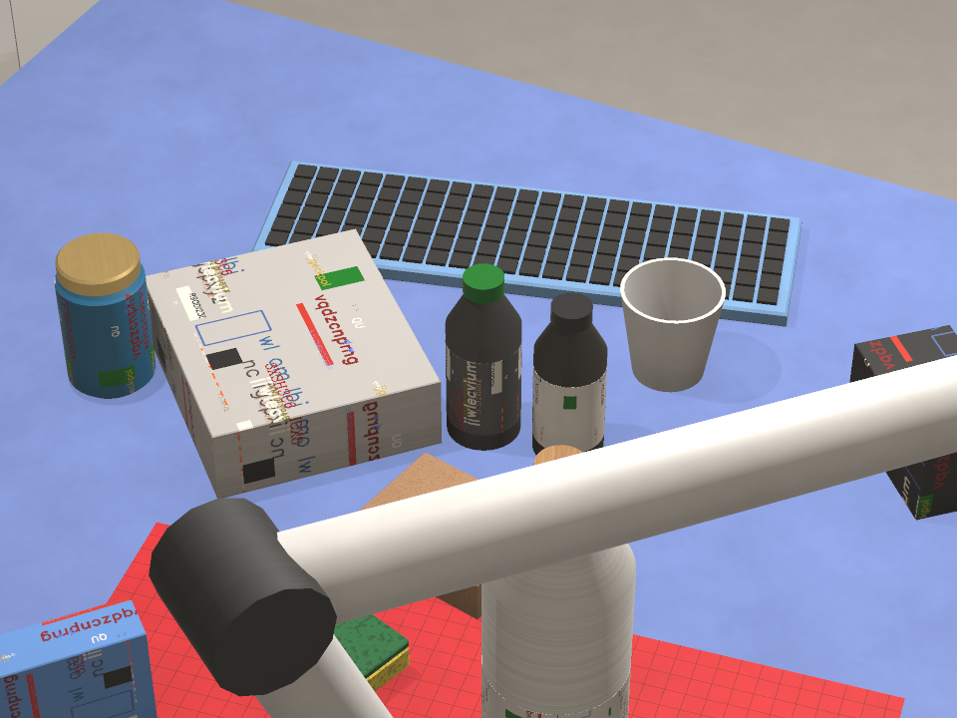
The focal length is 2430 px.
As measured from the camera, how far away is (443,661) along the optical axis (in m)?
1.638

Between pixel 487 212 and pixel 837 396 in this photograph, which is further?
pixel 487 212

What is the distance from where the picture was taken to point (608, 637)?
53.90 inches

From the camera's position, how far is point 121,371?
182.3 cm

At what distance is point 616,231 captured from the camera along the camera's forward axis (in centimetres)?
197.6

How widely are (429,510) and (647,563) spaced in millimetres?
688

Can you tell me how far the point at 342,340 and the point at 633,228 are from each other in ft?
1.000

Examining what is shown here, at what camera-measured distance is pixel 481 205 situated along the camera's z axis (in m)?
2.003

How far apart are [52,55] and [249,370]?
56.4cm

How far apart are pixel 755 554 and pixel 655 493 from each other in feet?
2.170

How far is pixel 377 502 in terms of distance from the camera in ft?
5.602

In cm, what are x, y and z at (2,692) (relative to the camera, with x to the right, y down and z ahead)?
(-29.5, 20.7, 150.6)

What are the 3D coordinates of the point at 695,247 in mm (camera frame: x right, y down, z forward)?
(175, -90, 1959)

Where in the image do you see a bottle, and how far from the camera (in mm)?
[483,363], 1745 mm

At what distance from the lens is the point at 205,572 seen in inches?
39.40

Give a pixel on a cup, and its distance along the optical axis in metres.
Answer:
(671, 320), 1.876 metres

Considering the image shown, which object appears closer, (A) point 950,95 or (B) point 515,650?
(B) point 515,650

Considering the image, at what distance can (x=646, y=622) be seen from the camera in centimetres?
166.5

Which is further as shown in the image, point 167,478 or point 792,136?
point 792,136
